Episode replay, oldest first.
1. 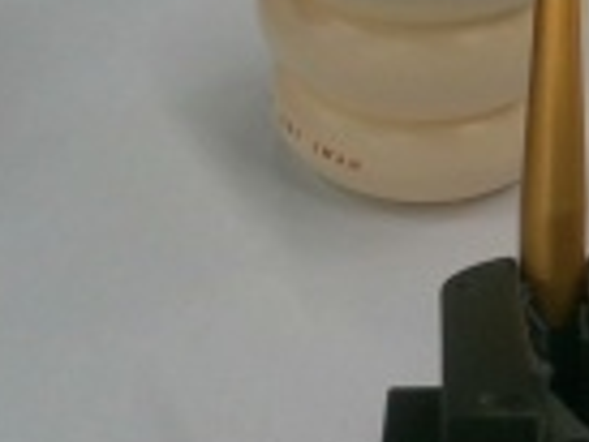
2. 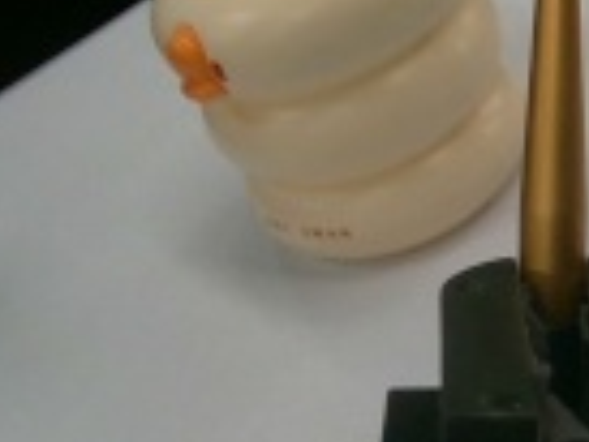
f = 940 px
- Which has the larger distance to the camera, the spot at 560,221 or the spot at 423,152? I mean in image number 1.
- The spot at 423,152.
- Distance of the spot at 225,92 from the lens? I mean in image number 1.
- 0.358m.
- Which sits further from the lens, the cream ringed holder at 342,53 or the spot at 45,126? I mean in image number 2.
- The spot at 45,126.
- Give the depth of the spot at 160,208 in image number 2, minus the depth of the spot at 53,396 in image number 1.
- 0.142m.
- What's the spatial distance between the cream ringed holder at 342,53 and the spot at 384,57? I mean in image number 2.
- 0.014m.
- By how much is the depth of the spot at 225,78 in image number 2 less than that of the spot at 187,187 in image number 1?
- 0.044m.
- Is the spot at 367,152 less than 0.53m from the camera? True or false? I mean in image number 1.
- True.
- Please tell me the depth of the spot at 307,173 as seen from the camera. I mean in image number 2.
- 0.291m.
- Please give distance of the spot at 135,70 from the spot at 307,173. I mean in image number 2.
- 0.250m.
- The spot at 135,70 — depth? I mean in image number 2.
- 0.518m.
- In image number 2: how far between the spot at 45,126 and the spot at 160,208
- 0.134m.
